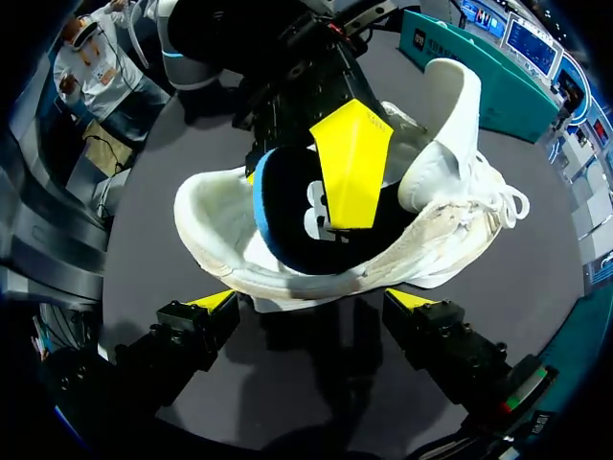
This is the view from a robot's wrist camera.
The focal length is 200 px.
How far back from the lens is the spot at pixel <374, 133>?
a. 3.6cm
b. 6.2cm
b
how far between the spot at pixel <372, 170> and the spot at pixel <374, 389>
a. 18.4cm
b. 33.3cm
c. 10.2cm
a
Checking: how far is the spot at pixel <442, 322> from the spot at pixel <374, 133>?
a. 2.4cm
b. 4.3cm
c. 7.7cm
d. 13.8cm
c
